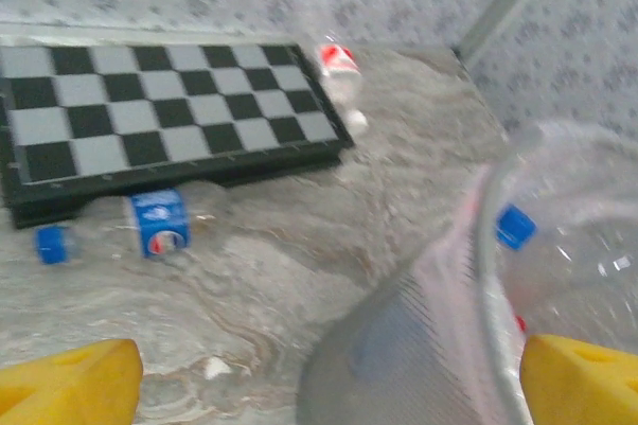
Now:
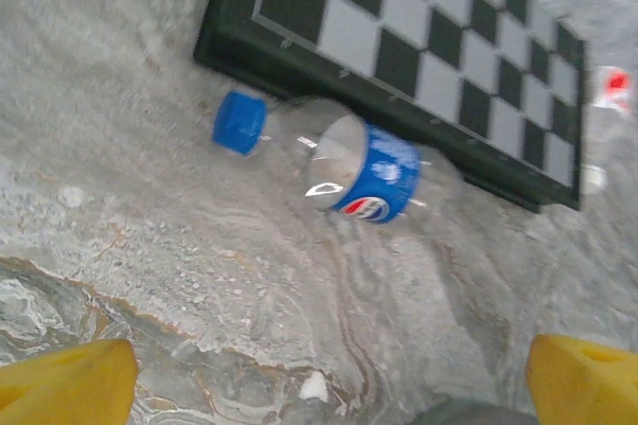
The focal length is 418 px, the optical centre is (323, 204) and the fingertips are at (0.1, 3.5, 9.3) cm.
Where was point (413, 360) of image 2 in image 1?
[289, 312]
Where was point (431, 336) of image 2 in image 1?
[295, 290]
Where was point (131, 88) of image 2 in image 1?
out of view
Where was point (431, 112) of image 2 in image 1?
[187, 160]
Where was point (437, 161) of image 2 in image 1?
[198, 187]
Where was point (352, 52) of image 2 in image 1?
[106, 162]
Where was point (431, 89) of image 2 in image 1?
[180, 147]
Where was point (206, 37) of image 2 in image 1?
[14, 211]
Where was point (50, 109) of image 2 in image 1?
out of view
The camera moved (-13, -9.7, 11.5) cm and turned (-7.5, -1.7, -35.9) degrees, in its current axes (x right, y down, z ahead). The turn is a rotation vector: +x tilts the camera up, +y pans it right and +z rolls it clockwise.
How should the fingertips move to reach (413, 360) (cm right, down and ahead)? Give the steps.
In image 1: (289, 312)
Lens distortion: small
With the camera's turn undone = (289, 312) rotated by (7.5, 1.7, 35.9) degrees = (262, 223)
Disparity in x = 262 - 413 = -151 px
Pixels from centre = 262 - 323 = -61 px
Depth = (focal length · move right - pixels from centre · move ahead) / disparity = (418 · (-13) - (-61) · 11.5) / (-151) = (-5434 - (-701.5)) / (-151) = -4732.5 / (-151) = 31.3 cm
Right of the camera = (x - centre x) · depth / focal length = (413 - 323) · 31.3 / 418 = 6.7 cm
Down from the camera = (y - centre y) · depth / focal length = (360 - 204) · 31.3 / 418 = 11.7 cm
From the fingertips = (right, down, depth) - fingertips = (6.7, 11.7, 31.3) - (0.1, 3.5, 9.3) = (6.6, 8.2, 22.0) cm
Between the fingers? no
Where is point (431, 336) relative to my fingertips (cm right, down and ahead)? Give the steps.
In image 1: (295, 290)
Lens distortion: small
With the camera's turn undone = (295, 290) rotated by (7.5, 1.7, 35.9) degrees = (279, 209)
Disparity in x = 279 - 431 = -152 px
Pixels from centre = 279 - 323 = -44 px
Depth = (focal length · move right - pixels from centre · move ahead) / disparity = (418 · (-13) - (-44) · 11.5) / (-152) = (-5434 - (-506)) / (-152) = -4928 / (-152) = 32.4 cm
Right of the camera = (x - centre x) · depth / focal length = (431 - 323) · 32.4 / 418 = 8.4 cm
Down from the camera = (y - centre y) · depth / focal length = (336 - 204) · 32.4 / 418 = 10.2 cm
From the fingertips = (right, down, depth) - fingertips = (8.4, 10.2, 32.4) - (0.1, 3.5, 9.3) = (8.3, 6.7, 23.1) cm
Between the fingers? no
